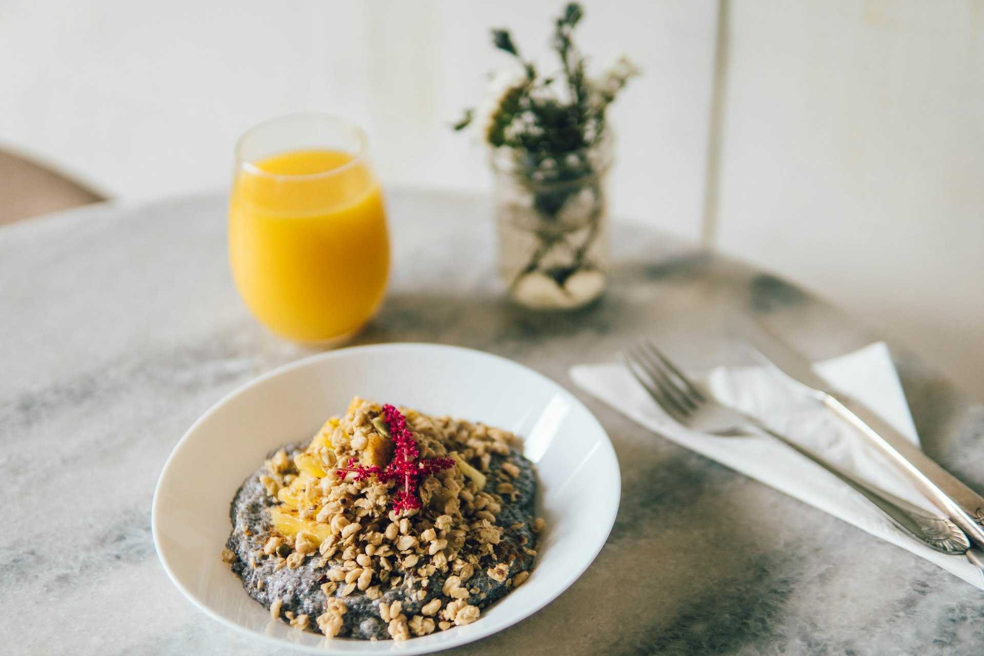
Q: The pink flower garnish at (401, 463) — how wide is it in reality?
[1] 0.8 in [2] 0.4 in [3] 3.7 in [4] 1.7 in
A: 4
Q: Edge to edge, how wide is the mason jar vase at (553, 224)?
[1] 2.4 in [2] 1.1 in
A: 1
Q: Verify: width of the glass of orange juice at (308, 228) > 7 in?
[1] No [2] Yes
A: 1
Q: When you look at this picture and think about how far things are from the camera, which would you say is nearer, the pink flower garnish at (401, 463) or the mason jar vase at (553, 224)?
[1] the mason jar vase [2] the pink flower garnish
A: 2
